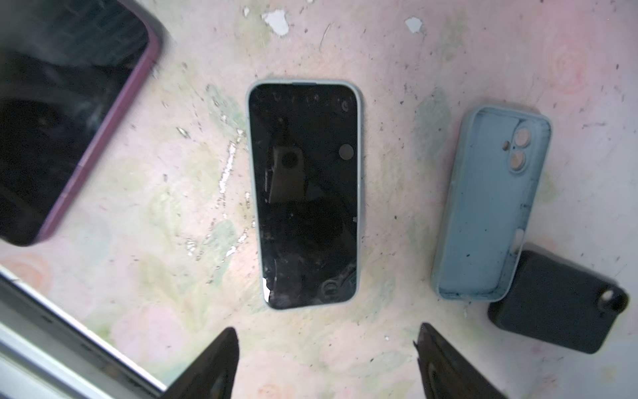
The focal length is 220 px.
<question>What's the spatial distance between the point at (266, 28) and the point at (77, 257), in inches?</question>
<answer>Roughly 7.3in.</answer>
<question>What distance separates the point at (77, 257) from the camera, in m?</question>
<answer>0.147m or so.</answer>
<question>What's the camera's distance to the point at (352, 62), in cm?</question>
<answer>Maybe 15.5cm.</answer>
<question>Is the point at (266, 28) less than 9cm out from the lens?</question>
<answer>No.</answer>
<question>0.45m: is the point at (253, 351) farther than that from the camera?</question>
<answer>No.</answer>
